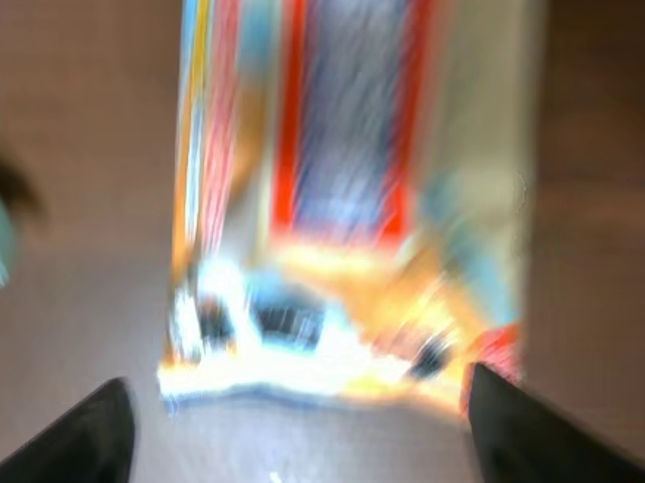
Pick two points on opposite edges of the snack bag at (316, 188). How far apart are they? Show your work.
Actual span ≈ 13.1 cm
Edges: (178, 181), (526, 201)
Span in pixels = √((526 - 178)² + (201 - 181)²) = 349 px
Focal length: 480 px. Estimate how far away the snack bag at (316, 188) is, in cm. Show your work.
Depth = focal length × actual span / span in pixels = 480 × 13.1 / 349 = 18.0 cm
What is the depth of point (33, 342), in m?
0.192
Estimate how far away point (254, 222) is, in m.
0.181
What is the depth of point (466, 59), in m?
0.172
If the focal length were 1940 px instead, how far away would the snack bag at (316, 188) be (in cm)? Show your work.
Depth = focal length × actual span / span in pixels = 1940 × 13.1 / 349 = 72.8 cm
